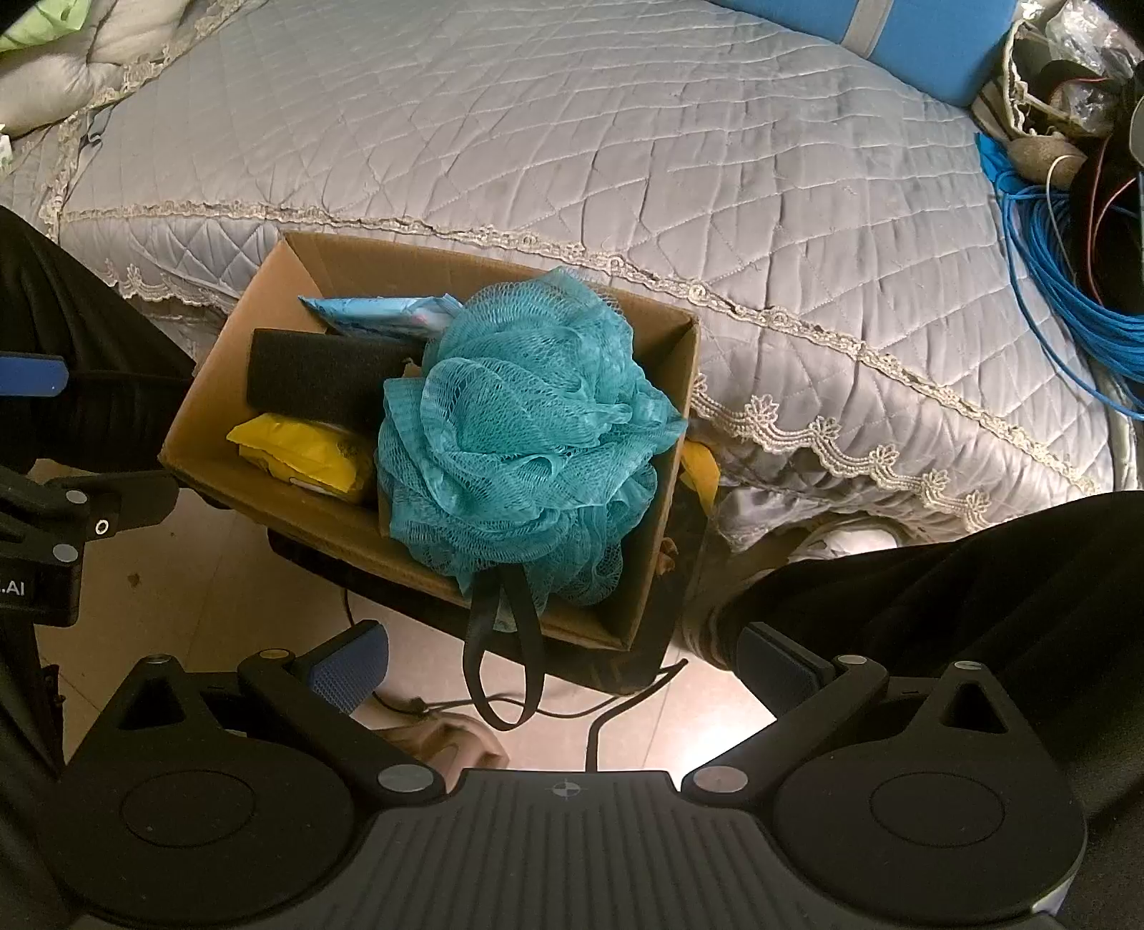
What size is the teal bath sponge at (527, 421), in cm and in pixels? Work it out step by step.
Real size ≈ 12.0 cm
Opposite edges: (458, 583), (587, 286)
Size in pixels = √((587 − 458)² + (583 − 286)²) = 324 px
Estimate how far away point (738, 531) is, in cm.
52.7
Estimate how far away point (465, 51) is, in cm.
35.7
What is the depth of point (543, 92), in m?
0.338
